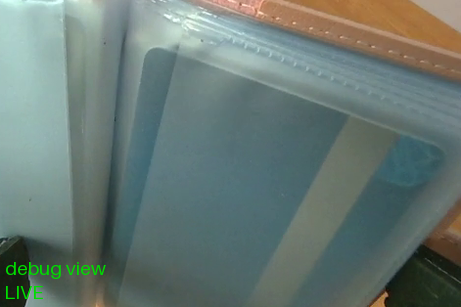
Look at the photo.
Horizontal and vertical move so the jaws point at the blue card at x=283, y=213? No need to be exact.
2 centimeters to the right / 2 centimeters up
